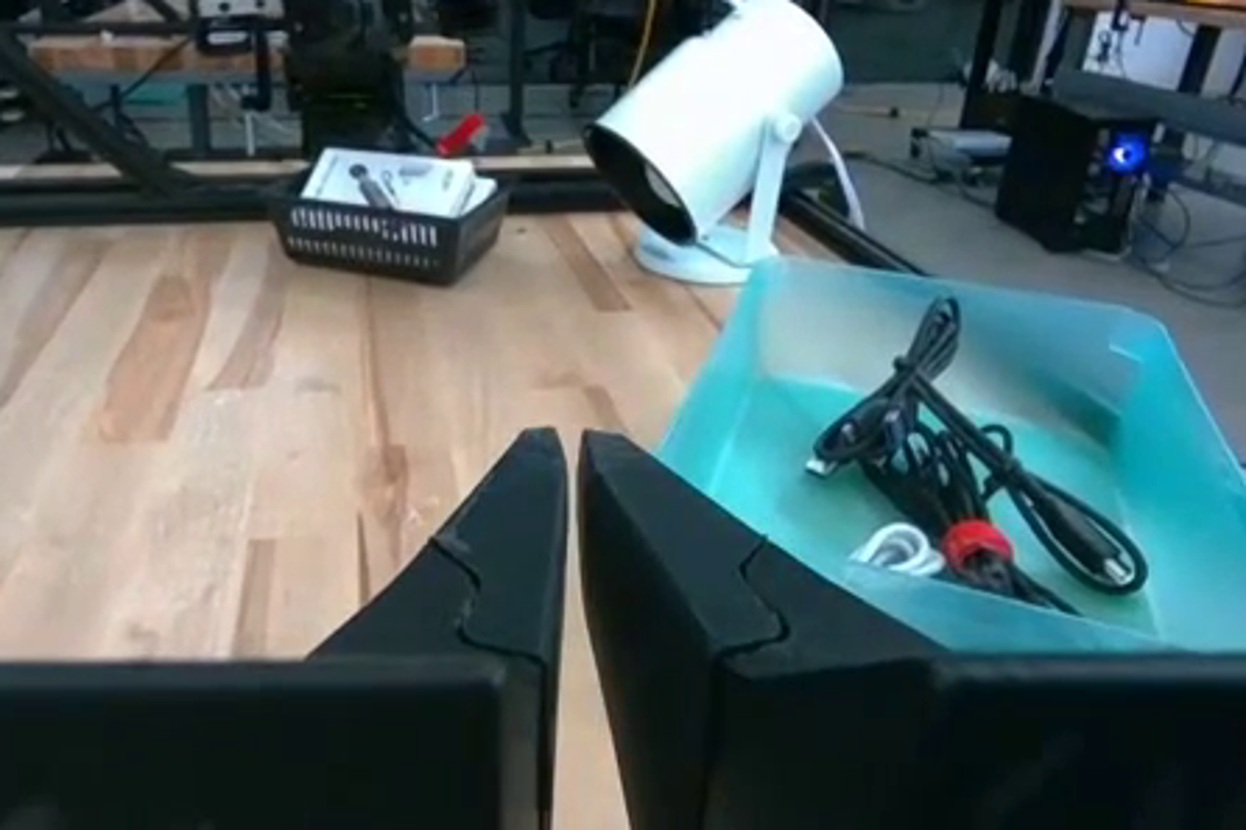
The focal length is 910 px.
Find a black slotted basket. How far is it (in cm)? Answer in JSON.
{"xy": [372, 241], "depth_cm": 60.2}
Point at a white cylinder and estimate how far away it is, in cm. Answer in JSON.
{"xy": [750, 74], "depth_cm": 58.2}
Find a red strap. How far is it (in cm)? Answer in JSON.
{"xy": [973, 535], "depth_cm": 34.9}
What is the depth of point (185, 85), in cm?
186.7
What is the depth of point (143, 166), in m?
0.71
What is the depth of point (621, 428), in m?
0.45
